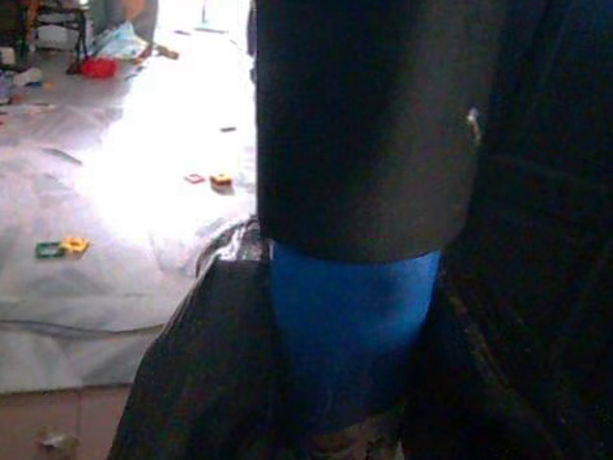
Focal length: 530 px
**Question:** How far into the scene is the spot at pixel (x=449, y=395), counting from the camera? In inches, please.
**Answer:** 2.7 inches

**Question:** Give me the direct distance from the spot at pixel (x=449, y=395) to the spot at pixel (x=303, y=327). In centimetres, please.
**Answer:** 2.0 centimetres

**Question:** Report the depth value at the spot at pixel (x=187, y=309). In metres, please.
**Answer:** 0.069 metres

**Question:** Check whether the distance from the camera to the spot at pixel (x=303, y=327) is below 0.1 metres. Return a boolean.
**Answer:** true

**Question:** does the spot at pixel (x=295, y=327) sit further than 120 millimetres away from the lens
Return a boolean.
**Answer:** false

